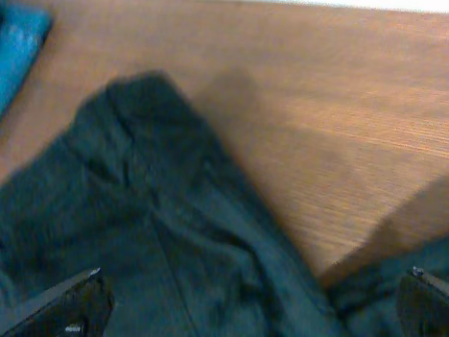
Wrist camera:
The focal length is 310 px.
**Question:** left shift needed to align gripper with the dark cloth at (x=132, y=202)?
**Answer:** yep

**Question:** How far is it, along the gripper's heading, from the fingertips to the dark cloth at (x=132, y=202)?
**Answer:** 6.5 inches

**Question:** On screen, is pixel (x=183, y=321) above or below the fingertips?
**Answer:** below

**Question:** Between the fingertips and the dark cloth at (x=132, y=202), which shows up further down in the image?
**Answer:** the fingertips

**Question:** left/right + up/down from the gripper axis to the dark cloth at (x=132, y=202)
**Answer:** left 4.2 inches, down 2.7 inches

